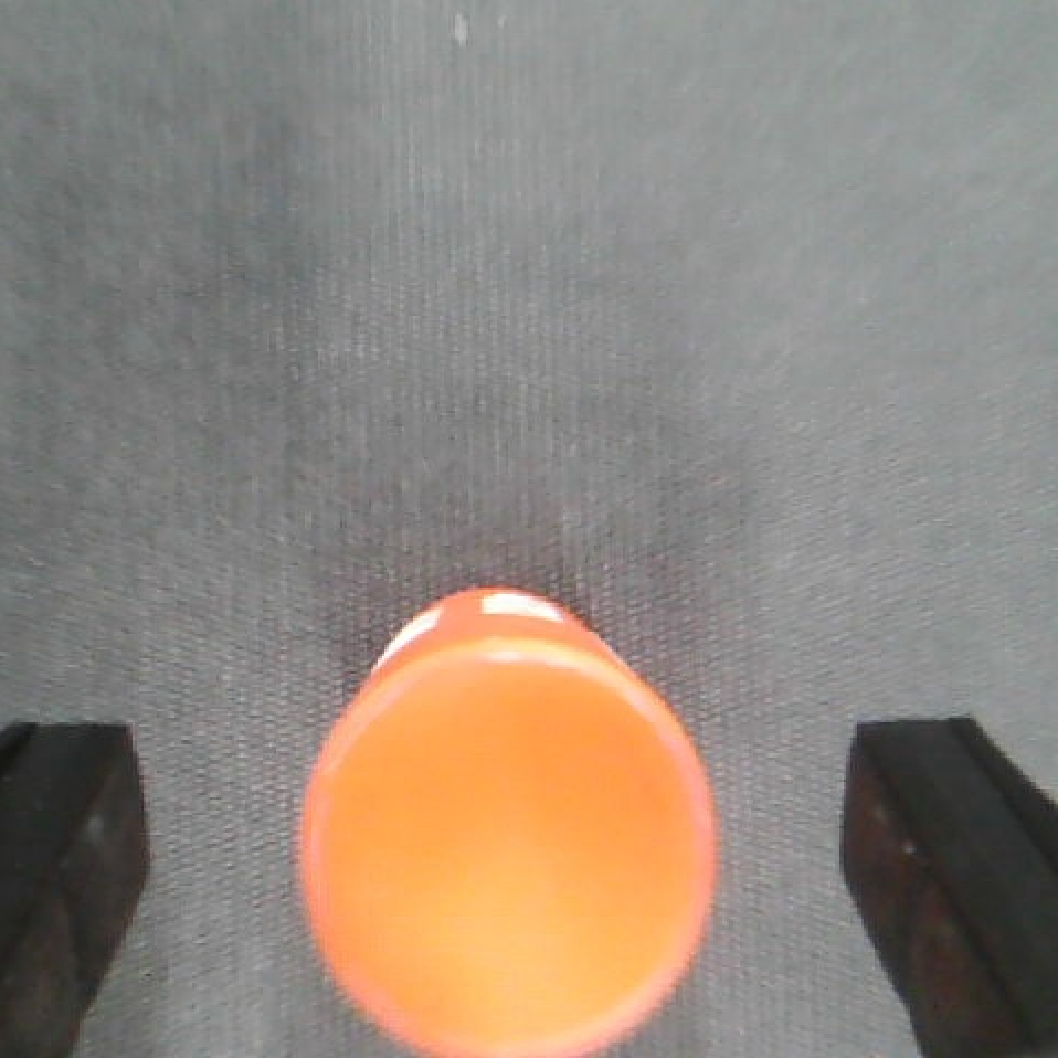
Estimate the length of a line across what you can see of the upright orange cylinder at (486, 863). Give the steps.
True span ~ 4.6 cm
Opposite edges: (353, 1004), (652, 688)
Apparent span = sqrt((652 - 353)**2 + (1004 - 688)**2) = 435 px
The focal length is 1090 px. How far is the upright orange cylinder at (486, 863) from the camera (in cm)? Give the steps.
Distance = focal length * true span / apparent span = 1090 * 4.6 / 435 = 11.5 cm
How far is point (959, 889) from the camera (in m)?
0.084
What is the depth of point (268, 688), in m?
0.193
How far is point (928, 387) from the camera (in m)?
0.196
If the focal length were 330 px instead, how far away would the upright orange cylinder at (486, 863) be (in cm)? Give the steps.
Distance = focal length * true span / apparent span = 330 * 4.6 / 435 = 3.5 cm
